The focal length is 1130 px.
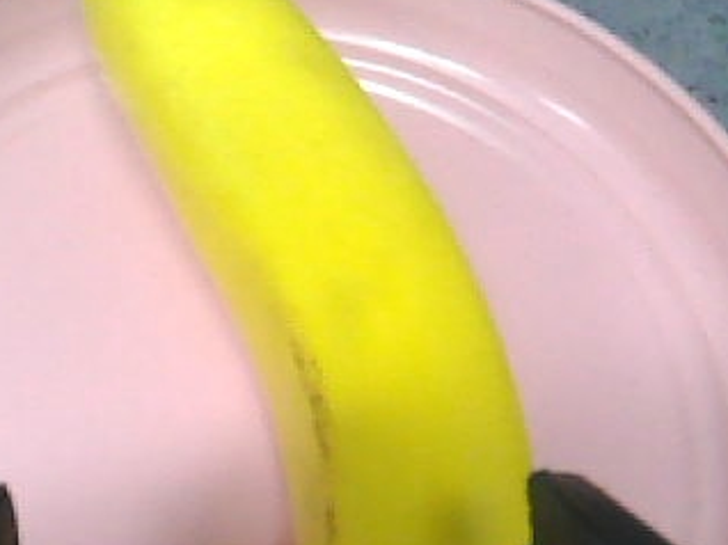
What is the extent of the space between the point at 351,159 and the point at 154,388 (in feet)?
0.197

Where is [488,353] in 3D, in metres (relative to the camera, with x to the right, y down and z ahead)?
(0.019, 0.013, 0.176)

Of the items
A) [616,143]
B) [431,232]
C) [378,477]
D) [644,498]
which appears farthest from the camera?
[616,143]

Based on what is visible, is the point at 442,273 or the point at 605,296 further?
the point at 605,296

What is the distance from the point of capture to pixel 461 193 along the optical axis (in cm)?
24.0

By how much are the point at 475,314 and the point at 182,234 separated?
0.074 metres

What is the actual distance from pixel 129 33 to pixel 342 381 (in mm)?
77

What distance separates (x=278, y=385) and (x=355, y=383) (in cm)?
1.8

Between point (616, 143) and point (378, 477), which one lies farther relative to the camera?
point (616, 143)

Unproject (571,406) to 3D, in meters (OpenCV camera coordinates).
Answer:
(0.039, 0.026, 0.219)

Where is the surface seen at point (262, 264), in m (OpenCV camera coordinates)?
(-0.016, -0.001, 0.182)

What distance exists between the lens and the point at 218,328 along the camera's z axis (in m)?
0.218

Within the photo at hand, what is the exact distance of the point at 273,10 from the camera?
0.200 metres

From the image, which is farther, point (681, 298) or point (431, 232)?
point (681, 298)

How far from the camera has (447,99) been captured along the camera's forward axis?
0.812ft

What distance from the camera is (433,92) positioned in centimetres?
24.9

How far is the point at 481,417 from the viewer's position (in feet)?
0.553

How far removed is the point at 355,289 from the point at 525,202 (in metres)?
0.073

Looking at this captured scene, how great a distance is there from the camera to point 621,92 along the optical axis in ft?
0.769

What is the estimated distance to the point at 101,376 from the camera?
0.210 meters

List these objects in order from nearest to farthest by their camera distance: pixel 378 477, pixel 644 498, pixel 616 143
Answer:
pixel 378 477 < pixel 644 498 < pixel 616 143

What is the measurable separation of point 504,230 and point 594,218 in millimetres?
18

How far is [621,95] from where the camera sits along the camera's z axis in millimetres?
234
